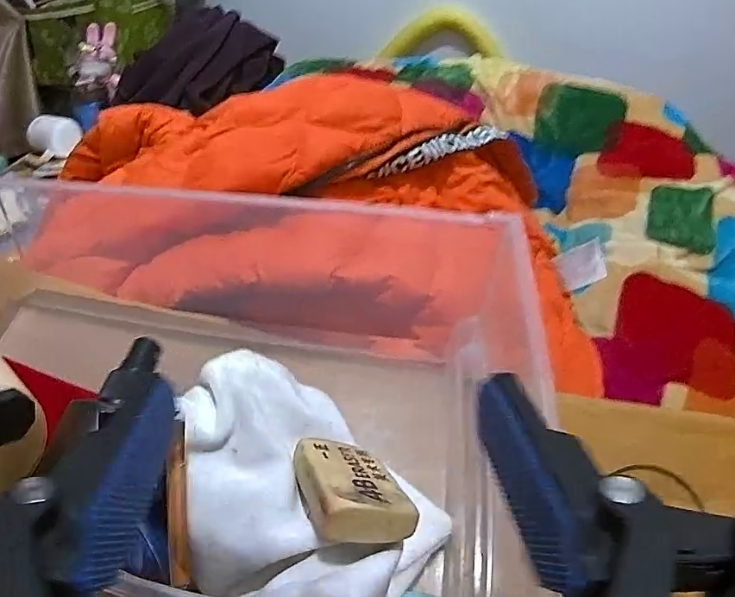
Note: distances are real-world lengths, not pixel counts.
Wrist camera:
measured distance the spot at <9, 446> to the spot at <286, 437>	0.094m
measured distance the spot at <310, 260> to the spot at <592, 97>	0.768m
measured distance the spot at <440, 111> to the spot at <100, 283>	0.295m
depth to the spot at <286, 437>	0.148m
